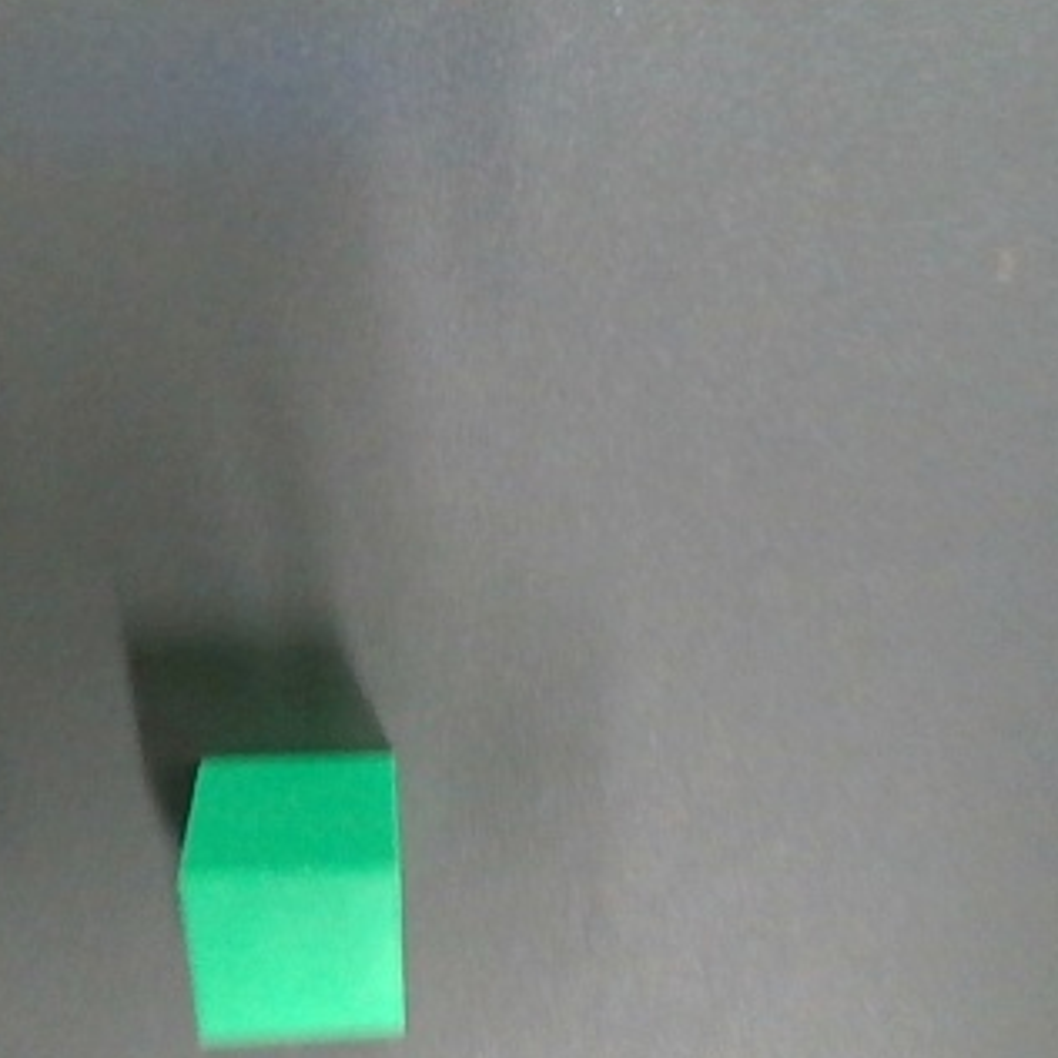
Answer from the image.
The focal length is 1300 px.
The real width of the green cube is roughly 3.5 centimetres.
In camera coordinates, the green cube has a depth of 21.2 centimetres.
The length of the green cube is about 4.9 centimetres.
